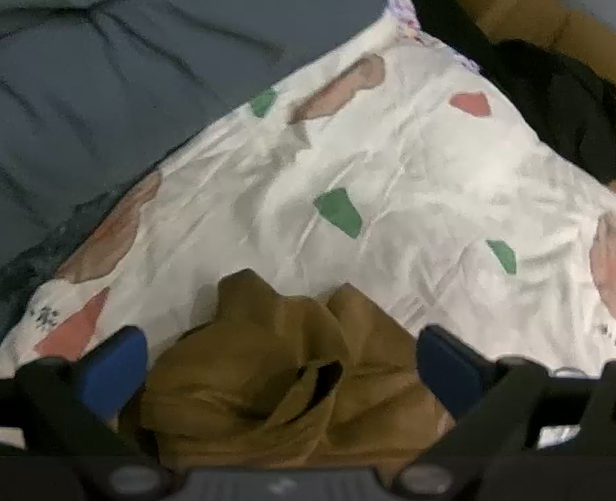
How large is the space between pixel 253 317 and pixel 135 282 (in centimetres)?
13.1

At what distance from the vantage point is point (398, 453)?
368 millimetres

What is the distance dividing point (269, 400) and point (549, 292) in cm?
39.7

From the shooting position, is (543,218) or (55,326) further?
(543,218)

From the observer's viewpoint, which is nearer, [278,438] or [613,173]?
[278,438]

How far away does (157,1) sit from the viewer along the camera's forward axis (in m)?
0.392

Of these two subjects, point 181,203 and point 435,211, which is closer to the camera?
point 181,203

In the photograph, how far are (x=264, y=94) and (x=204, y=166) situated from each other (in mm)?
138

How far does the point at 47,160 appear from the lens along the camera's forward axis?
36.7 centimetres

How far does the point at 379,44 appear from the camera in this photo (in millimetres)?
678

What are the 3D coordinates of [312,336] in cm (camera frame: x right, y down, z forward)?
(0.4, 7.4, 42.9)

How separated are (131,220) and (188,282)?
3.79 inches

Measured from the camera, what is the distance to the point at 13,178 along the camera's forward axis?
0.348 m

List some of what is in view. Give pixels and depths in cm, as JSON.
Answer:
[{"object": "crumpled brown garment", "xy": [279, 367], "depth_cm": 35.8}]

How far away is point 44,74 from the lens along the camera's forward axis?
0.338 m

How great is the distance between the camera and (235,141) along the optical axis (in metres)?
0.593

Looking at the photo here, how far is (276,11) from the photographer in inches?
19.73

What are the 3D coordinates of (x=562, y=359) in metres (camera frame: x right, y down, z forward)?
(0.290, 0.128, 0.510)
